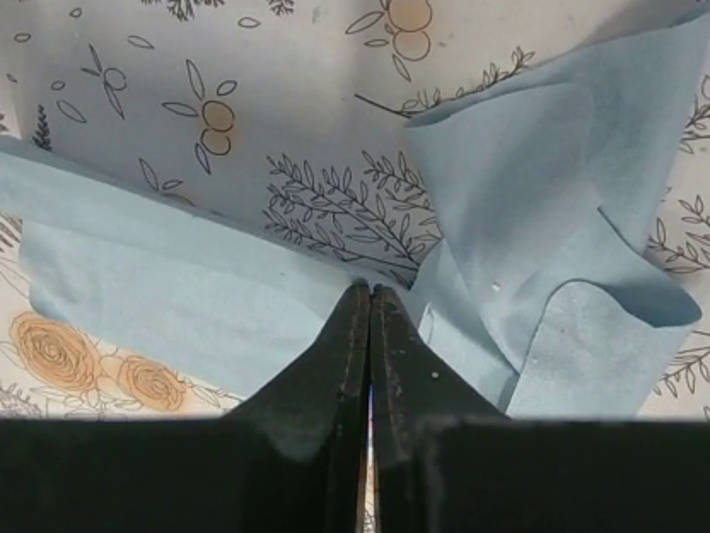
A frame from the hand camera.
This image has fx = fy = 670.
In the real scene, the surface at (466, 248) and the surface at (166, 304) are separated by 0.109 m, point to point.
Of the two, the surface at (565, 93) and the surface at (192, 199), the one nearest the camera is the surface at (565, 93).
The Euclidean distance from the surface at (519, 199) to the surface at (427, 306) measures 0.048 m.
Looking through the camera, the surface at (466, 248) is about 0.169 m away.
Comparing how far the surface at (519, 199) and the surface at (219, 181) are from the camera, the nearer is the surface at (519, 199).
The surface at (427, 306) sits 0.191 m from the camera.
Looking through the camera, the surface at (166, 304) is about 0.226 m away.
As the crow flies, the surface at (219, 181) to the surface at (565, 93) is 0.099 m.
